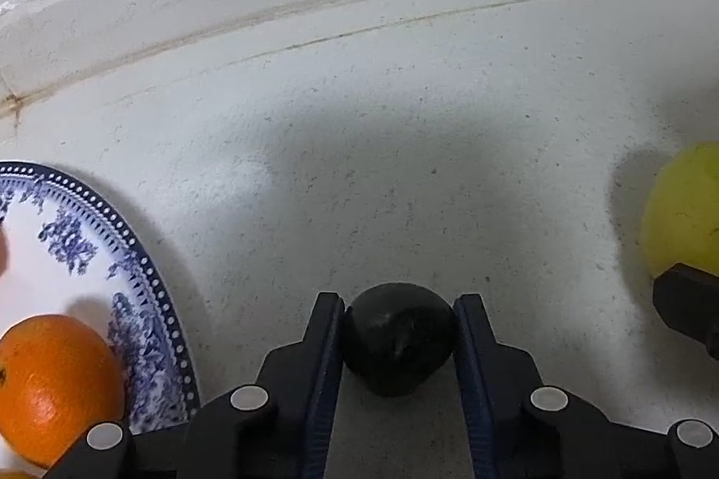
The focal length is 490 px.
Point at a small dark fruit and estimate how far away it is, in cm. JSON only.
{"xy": [396, 334], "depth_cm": 10.5}
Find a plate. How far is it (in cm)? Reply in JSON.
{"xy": [66, 252], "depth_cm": 13.2}
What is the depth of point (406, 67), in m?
0.201
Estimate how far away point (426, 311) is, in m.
0.109
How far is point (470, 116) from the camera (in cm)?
18.4
